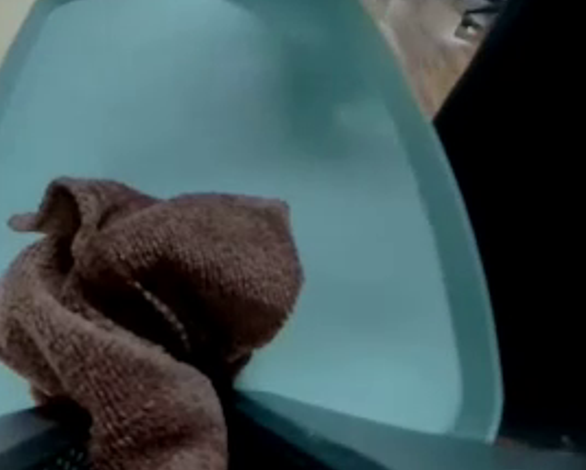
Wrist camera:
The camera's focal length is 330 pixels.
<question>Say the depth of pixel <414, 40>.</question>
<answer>159.9 cm</answer>
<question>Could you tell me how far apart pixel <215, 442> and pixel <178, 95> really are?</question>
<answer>16.7 cm</answer>
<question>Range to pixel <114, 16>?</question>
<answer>19.1 cm</answer>
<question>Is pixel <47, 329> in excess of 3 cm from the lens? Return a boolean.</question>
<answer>true</answer>
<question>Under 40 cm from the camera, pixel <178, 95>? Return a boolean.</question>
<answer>true</answer>
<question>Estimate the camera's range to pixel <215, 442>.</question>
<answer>7.5 cm</answer>
